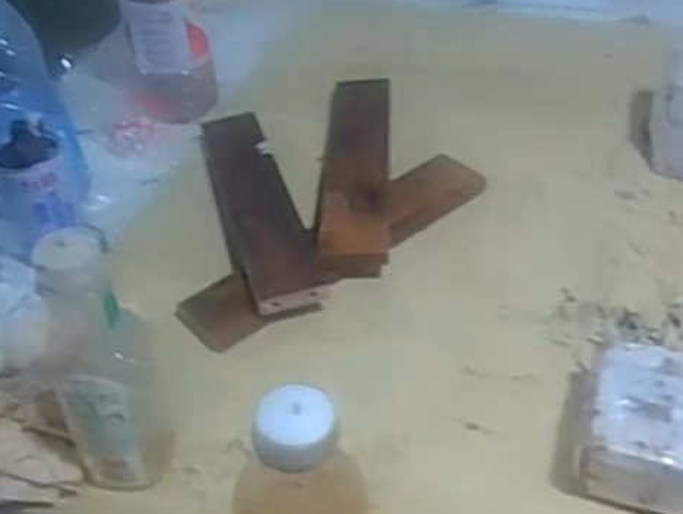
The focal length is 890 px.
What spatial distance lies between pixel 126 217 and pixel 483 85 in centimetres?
44.2

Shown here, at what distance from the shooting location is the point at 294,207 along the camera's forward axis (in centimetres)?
82.2

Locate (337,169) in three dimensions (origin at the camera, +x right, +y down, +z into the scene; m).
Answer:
(-0.005, -0.085, 0.874)

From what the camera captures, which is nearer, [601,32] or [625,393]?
[625,393]

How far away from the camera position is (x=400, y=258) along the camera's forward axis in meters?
0.788

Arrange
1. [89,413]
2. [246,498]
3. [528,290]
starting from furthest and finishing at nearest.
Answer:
[528,290], [89,413], [246,498]

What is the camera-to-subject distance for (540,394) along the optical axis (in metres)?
0.677

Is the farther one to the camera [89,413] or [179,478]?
[179,478]

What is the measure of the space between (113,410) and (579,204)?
1.571ft

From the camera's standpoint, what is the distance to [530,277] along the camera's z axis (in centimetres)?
76.8

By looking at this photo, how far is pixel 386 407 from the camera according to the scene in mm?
673

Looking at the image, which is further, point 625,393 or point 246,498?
point 625,393

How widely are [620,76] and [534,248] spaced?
32.6 centimetres

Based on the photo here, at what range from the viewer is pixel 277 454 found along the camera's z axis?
397mm

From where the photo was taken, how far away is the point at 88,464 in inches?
24.25

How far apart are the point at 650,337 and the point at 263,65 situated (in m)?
0.605

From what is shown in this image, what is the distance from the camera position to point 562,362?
0.698m

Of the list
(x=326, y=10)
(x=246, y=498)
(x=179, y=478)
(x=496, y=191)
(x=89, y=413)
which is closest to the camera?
(x=246, y=498)

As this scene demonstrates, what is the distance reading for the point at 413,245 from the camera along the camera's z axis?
799 millimetres

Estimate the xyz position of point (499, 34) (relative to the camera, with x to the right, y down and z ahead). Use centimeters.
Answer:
(19.6, -27.7, 113.3)

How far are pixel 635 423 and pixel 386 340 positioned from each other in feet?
0.715

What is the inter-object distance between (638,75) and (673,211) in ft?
0.800

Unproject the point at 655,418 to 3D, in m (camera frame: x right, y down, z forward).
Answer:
(0.200, 0.103, 0.574)
